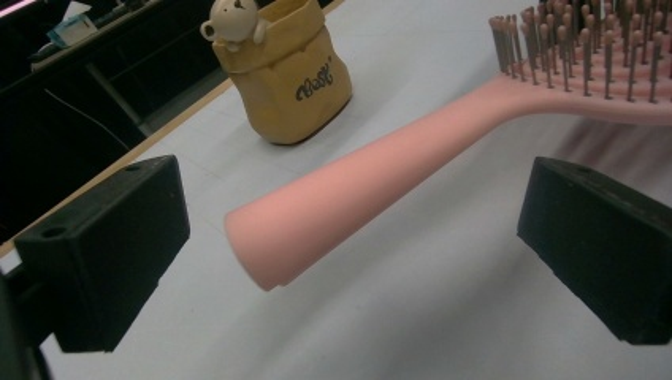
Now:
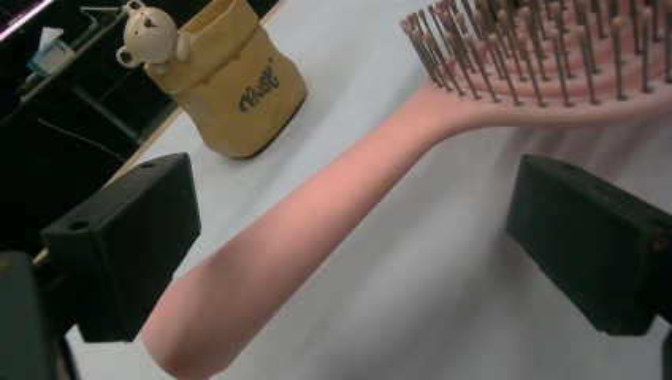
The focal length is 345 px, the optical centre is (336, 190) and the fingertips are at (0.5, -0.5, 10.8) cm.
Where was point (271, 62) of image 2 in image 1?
[330, 60]
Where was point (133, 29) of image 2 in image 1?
[223, 6]
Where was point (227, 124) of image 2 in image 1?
[281, 109]
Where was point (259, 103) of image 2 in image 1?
[313, 95]
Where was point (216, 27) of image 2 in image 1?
[291, 19]
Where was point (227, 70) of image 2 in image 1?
[292, 59]
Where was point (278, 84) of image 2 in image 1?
[331, 81]
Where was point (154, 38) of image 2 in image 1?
[239, 18]
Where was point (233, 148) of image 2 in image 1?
[280, 132]
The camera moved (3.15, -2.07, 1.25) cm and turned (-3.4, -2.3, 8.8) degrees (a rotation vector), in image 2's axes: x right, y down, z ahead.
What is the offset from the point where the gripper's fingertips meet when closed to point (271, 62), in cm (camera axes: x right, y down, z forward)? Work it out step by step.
In image 1: (330, 60)
Lens distortion: small
Corrected for the turn = (330, 60) rotated by (3.4, 2.3, -8.8) degrees = (322, 38)
Parallax in x = 322 - 271 = 51 px
Pixels from centre = 322 - 336 = -14 px
Depth = (focal length * move right - pixels from centre * move ahead) / parallax = (345 * 3.15 - (-14) * 1.25) / 51 = (1086.75 - (-17.5)) / 51 = 1104.25 / 51 = 21.7 cm
Right of the camera = (x - centre x) * depth / focal length = (271 - 336) * 21.7 / 345 = -4.1 cm
Down from the camera = (y - centre y) * depth / focal length = (62 - 190) * 21.7 / 345 = -8.1 cm
From the fingertips = (right, down, depth) - fingertips = (-4.1, -8.1, 21.7) - (0.5, -0.5, 10.8) = (-4.6, -7.6, 10.9) cm
Is that point where the fingertips would close? no
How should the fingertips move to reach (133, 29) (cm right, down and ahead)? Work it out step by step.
In image 1: (223, 6)
Lens distortion: small
Corrected for the turn = (223, 6) rotated by (3.4, 2.3, -8.8) degrees = (206, 1)
Parallax in x = 206 - 133 = 73 px
Pixels from centre = 206 - 336 = -130 px
Depth = (focal length * move right - pixels from centre * move ahead) / parallax = (345 * 3.15 - (-130) * 1.25) / 73 = (1086.75 - (-162.5)) / 73 = 1249.25 / 73 = 17.1 cm
Right of the camera: about -10.2 cm
Down from the camera: about -8.1 cm
From the fingertips = (right, down, depth) - fingertips = (-10.2, -8.1, 17.1) - (0.5, -0.5, 10.8) = (-10.7, -7.6, 6.3) cm
Is that point where the fingertips would close? no
